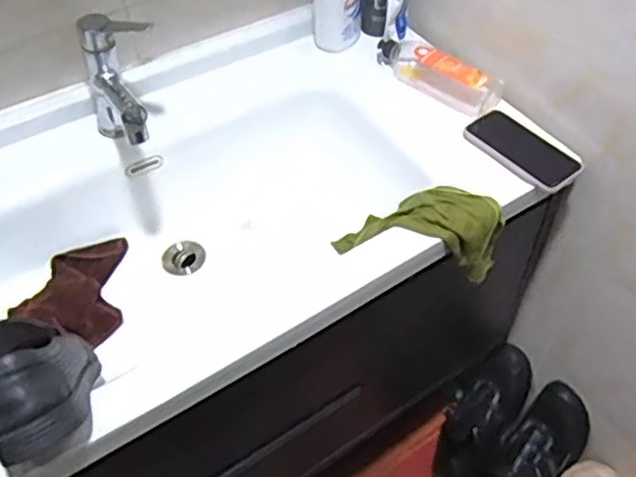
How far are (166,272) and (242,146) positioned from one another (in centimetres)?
22.1

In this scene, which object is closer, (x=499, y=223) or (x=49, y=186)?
(x=499, y=223)

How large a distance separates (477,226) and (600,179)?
0.739 feet

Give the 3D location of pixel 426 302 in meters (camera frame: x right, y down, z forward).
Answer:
(0.202, 0.118, 1.252)

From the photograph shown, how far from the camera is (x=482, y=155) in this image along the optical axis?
0.934m

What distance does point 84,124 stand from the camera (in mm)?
1010

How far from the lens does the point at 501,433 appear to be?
4.271 ft

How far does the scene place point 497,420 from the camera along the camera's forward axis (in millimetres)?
1301

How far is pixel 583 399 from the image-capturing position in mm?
1220

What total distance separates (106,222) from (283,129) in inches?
11.79

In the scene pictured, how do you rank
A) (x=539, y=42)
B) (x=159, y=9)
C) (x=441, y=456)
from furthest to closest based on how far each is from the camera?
(x=441, y=456) → (x=159, y=9) → (x=539, y=42)

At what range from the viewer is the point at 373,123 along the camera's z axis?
1.015 metres

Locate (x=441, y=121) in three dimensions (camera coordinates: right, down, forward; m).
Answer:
(0.190, -0.180, 1.009)

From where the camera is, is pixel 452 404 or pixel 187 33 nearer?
pixel 187 33

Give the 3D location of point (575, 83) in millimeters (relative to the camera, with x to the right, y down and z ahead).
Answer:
(359, -215, 904)

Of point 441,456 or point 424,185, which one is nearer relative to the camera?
point 424,185

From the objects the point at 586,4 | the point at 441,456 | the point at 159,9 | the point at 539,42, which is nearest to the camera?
the point at 586,4

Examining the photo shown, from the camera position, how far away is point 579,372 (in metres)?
1.194

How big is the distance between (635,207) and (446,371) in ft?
1.756

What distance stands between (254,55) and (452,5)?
1.103ft

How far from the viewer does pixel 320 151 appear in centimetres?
101.1

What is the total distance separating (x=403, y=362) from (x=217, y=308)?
41.5cm

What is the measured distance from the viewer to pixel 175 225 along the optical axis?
1.022m
